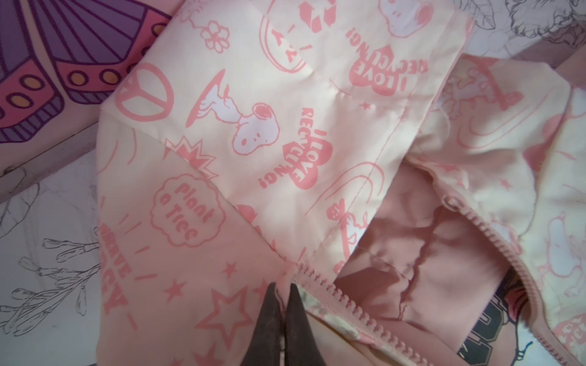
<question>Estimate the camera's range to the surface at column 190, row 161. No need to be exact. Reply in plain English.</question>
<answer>It's roughly 13 centimetres from the lens.</answer>
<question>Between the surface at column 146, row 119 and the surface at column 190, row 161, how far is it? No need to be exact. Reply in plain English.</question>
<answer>My estimate is 4 centimetres.</answer>
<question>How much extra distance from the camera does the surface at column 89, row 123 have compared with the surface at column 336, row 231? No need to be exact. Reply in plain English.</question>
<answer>3 centimetres farther.</answer>
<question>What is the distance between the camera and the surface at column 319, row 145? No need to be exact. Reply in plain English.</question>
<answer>Roughly 13 centimetres from the viewpoint.</answer>
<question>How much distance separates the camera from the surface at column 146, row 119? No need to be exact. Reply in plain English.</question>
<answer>13 centimetres, roughly.</answer>
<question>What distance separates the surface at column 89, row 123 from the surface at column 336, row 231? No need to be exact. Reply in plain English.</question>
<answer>That's roughly 19 centimetres.</answer>
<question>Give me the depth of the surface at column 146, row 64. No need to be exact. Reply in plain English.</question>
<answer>About 13 centimetres.</answer>
